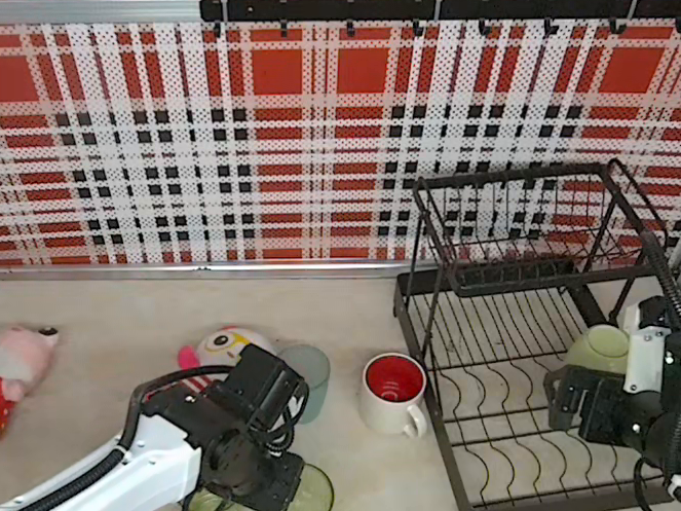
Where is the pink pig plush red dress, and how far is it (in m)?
(10, 363), 1.047 m
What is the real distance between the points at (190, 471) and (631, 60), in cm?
81.7
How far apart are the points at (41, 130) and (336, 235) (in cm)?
48.9
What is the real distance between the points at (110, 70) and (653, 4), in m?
0.685
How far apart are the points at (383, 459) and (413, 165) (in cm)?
45.1
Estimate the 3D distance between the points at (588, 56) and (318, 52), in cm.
35.7
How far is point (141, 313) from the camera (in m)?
1.196
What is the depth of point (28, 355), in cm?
104.4
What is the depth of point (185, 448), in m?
0.582
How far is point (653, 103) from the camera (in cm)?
105.2
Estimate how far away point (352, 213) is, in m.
1.232
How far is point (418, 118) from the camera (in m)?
1.077
